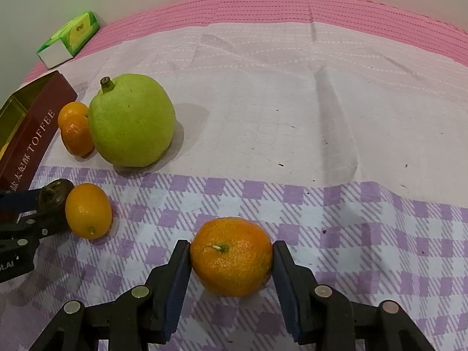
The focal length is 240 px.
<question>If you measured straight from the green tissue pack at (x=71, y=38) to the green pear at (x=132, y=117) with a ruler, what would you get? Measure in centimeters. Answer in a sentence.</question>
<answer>The green tissue pack at (x=71, y=38) and the green pear at (x=132, y=117) sit about 41.5 cm from each other.</answer>
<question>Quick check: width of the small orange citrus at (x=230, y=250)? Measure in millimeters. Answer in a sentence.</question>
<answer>The real-world width of the small orange citrus at (x=230, y=250) is close to 38 mm.</answer>
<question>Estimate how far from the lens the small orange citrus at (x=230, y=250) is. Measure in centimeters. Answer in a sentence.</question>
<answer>The estimated depth of the small orange citrus at (x=230, y=250) from the camera is 10.0 cm.</answer>
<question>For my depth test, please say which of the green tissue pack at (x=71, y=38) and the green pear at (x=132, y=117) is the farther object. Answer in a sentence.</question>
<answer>Depth comparison of the green tissue pack at (x=71, y=38) and the green pear at (x=132, y=117): the farther is the green tissue pack.</answer>
